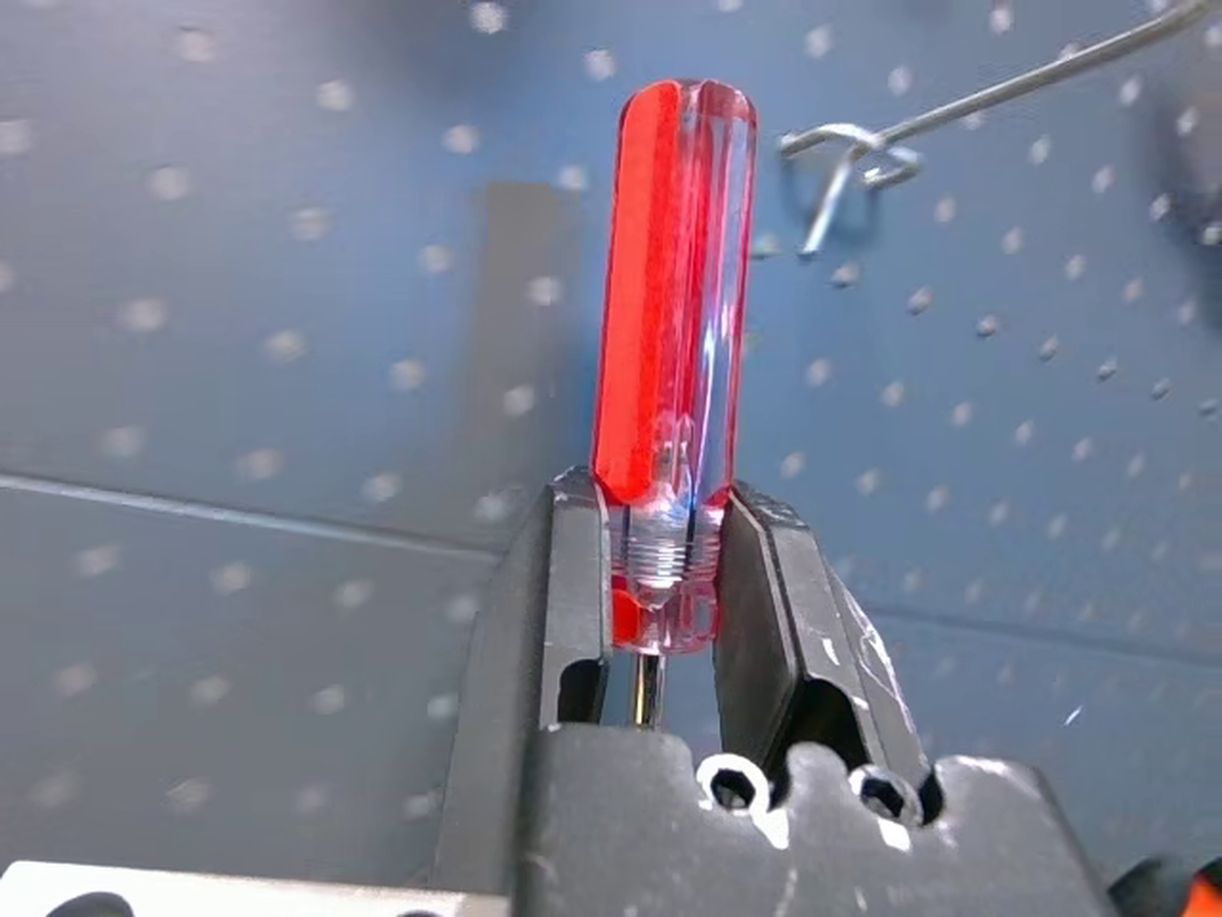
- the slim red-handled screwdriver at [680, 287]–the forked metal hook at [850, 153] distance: 0.102 m
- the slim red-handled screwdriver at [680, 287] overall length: 0.087 m
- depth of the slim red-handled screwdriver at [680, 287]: 0.113 m
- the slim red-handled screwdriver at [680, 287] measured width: 0.022 m
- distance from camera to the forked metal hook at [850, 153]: 0.185 m
